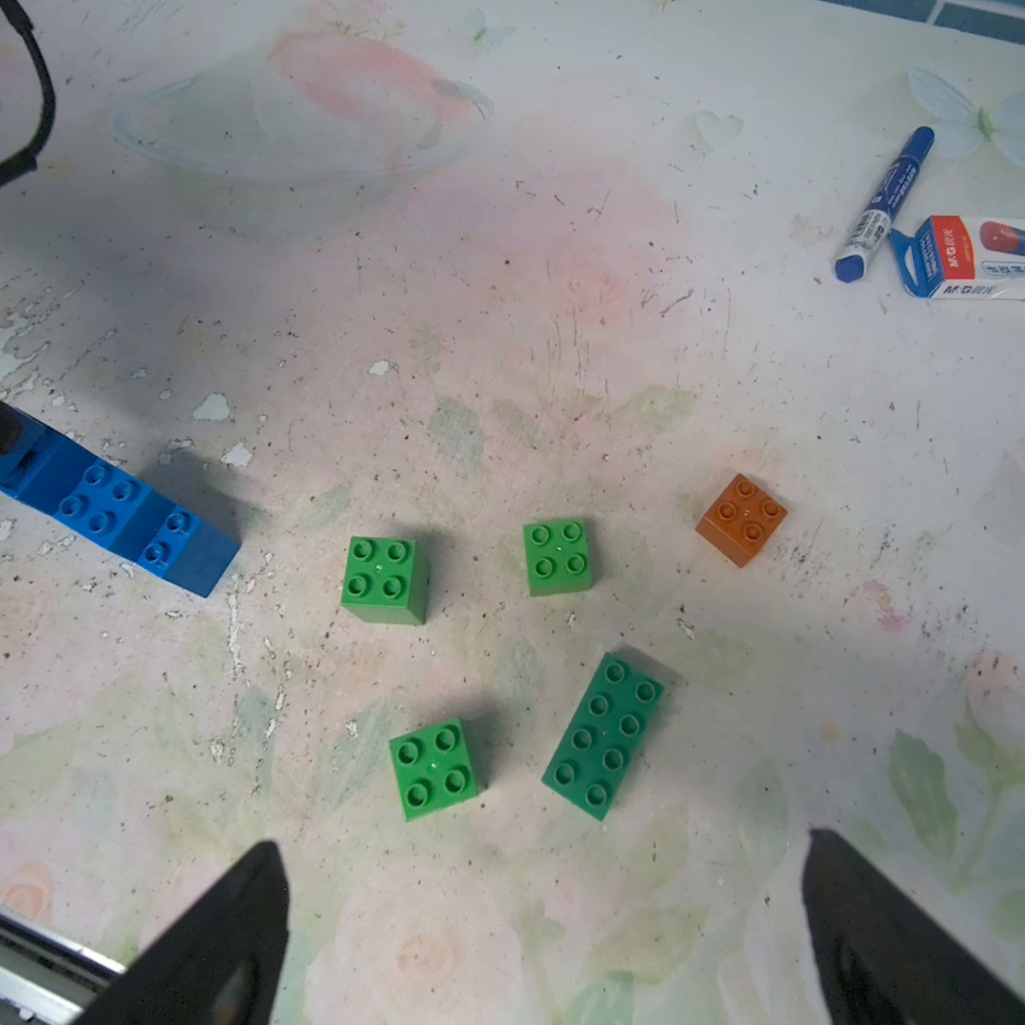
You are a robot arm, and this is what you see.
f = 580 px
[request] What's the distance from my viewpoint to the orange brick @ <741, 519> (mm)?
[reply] 293 millimetres from the camera.
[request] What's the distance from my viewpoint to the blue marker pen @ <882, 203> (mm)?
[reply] 353 millimetres from the camera.
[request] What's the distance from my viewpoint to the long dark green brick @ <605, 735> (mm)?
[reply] 263 millimetres from the camera.
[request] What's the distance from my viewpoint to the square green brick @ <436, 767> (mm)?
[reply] 243 millimetres from the camera.
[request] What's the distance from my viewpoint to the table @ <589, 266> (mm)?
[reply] 369 millimetres from the camera.
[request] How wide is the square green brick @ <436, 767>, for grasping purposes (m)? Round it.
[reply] Maybe 0.03 metres.
